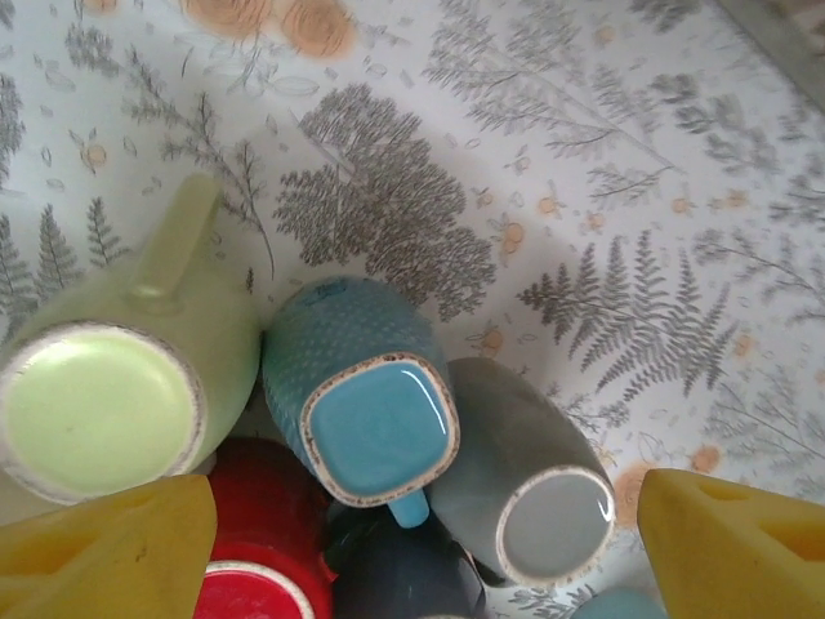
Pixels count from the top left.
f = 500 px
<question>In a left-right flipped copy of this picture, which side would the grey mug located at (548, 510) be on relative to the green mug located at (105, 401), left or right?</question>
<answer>left</answer>
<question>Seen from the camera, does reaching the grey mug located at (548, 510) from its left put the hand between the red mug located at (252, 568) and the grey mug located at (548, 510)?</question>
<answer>yes</answer>
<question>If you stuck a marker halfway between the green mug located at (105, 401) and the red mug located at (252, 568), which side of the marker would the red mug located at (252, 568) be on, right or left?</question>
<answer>right</answer>
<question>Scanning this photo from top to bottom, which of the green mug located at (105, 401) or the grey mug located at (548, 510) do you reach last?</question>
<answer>the grey mug</answer>
